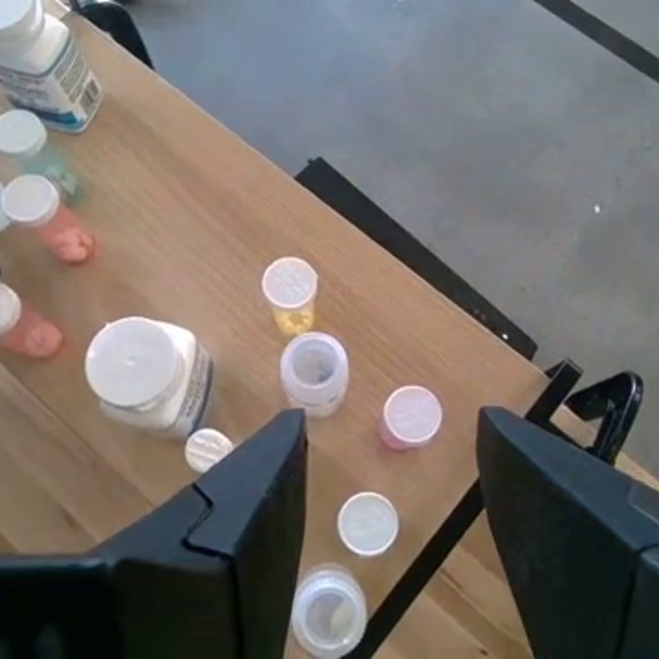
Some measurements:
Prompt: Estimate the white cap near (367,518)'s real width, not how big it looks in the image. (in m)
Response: 0.028 m

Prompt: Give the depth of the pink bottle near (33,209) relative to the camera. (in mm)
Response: 296 mm

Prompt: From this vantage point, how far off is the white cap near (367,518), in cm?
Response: 27.3 cm

